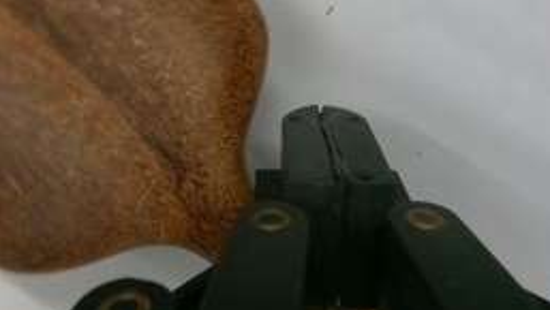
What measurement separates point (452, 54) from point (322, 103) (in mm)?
41

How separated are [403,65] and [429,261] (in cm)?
8.1

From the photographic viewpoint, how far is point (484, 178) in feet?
0.418

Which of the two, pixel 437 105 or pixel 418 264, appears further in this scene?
pixel 437 105

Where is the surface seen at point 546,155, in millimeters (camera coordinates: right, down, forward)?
(76, 0, 128)

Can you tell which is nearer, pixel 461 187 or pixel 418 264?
pixel 418 264

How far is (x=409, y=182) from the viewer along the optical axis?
0.127 m

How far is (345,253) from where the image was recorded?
7.8 cm

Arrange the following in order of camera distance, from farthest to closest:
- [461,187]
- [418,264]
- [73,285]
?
[461,187] > [73,285] > [418,264]

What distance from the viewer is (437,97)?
0.130 meters

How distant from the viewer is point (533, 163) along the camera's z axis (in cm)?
12.8

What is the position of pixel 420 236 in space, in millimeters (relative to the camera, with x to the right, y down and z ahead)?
(21, 12, 68)

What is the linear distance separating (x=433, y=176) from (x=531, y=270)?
0.115 feet

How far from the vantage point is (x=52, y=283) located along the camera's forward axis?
0.392 ft

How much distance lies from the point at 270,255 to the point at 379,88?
0.080 m

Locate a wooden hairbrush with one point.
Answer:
[20, 54]

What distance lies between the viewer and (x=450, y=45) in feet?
0.432

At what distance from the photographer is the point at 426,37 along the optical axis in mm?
132
